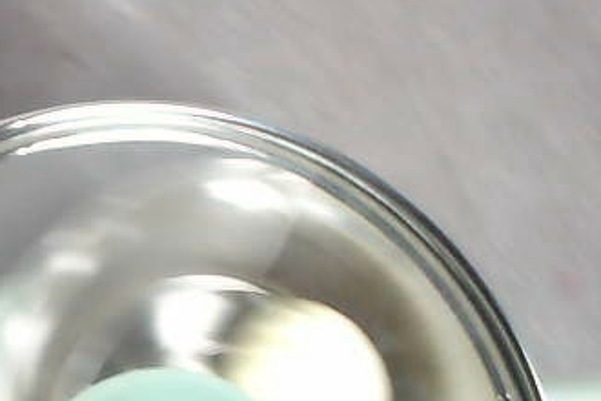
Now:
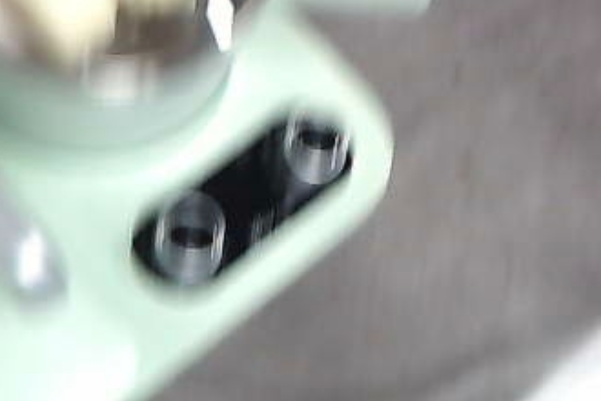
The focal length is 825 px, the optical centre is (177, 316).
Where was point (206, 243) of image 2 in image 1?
out of view
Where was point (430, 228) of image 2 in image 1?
out of view
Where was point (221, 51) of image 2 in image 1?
out of view
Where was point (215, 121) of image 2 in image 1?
out of view
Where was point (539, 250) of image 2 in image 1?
out of view
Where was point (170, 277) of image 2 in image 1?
out of view
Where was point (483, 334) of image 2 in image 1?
out of view
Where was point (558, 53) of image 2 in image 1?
out of view
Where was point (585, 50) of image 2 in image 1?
out of view
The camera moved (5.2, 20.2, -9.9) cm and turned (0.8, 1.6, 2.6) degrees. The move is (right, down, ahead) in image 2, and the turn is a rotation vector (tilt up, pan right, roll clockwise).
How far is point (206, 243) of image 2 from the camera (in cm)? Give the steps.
Match in image 1: out of view, so can't triangulate
Estimated depth ~ 39.0 cm
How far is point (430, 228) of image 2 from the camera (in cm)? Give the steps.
Match in image 1: out of view, so can't triangulate
Estimated depth ~ 48.8 cm
